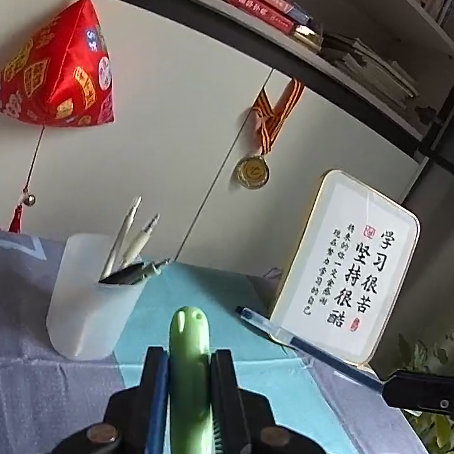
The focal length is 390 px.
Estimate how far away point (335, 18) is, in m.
0.841
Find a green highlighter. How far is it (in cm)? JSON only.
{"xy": [190, 331], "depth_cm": 12.1}
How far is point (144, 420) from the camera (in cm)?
8.3
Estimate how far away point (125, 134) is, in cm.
61.4
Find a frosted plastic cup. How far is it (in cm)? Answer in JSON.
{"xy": [89, 314], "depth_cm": 30.5}
